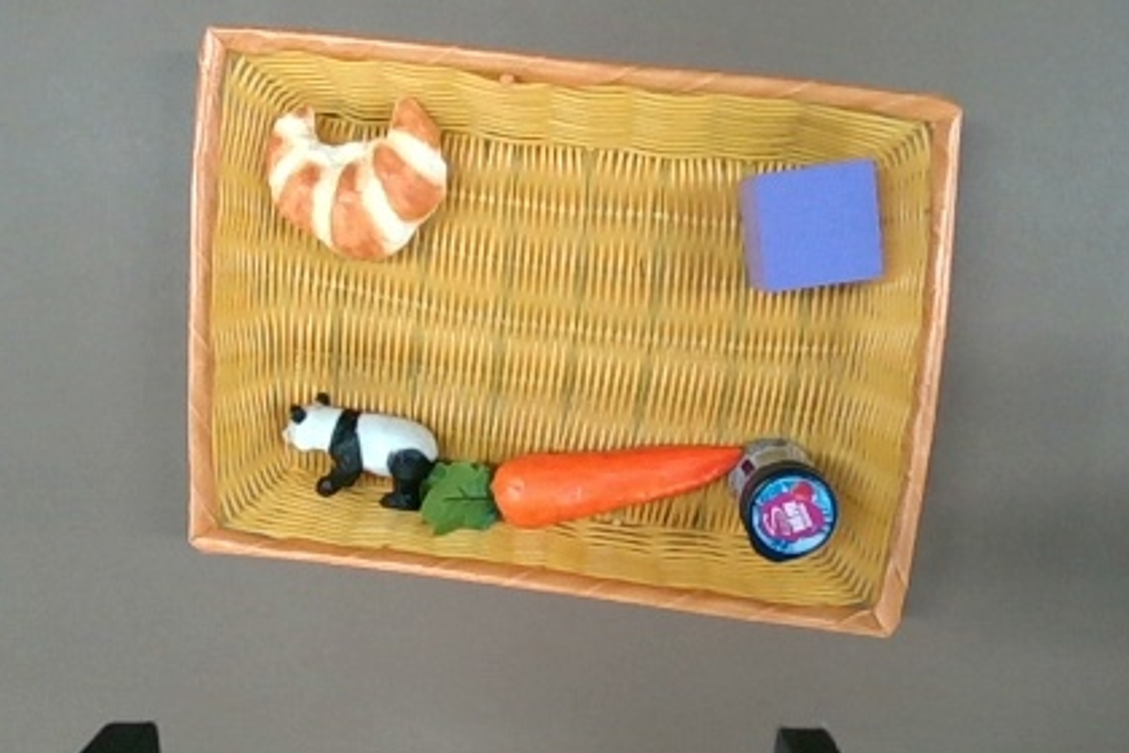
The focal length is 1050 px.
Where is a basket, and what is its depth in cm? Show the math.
Location: (573, 310)
Endpoints: (193, 285), (938, 368)
Size in pixels = √((938 − 193)² + (368 − 285)²) = 750 px
Actual size ≈ 39.7 cm
Distance = focal length × actual size ÷ size in pixels = 1050 × 39.7 ÷ 750 = 55.6 cm
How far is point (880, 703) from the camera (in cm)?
62.8
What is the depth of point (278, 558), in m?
0.581
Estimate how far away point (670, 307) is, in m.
0.601
